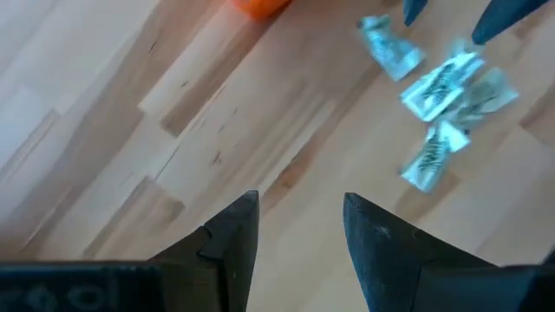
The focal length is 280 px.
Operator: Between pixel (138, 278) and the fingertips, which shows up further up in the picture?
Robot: The fingertips
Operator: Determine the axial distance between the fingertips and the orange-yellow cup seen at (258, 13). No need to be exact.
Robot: 15 centimetres
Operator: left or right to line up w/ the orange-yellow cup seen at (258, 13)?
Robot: Left
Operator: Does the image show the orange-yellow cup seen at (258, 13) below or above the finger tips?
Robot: Above
